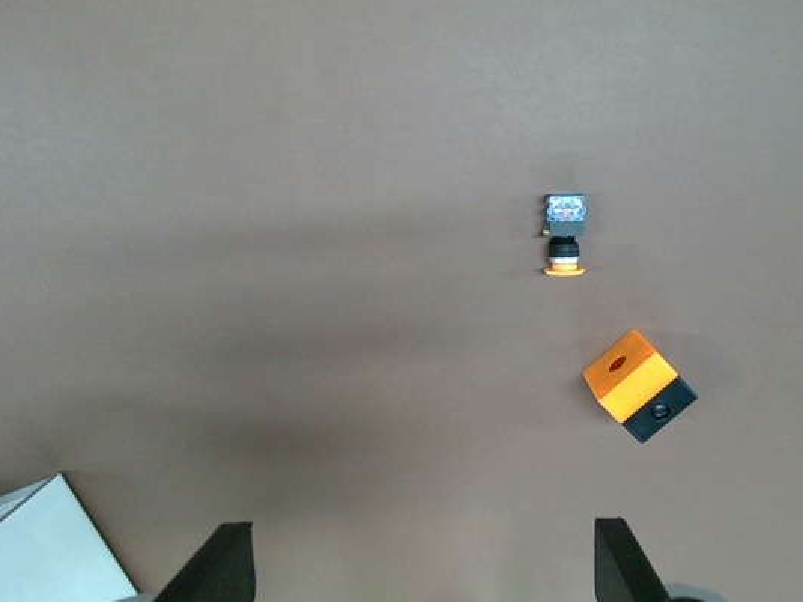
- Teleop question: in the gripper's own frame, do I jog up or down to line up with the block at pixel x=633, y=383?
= down
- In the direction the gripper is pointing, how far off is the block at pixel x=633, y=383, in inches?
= 14.9
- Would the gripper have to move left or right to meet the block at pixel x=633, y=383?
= right
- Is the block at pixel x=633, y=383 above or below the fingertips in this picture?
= above
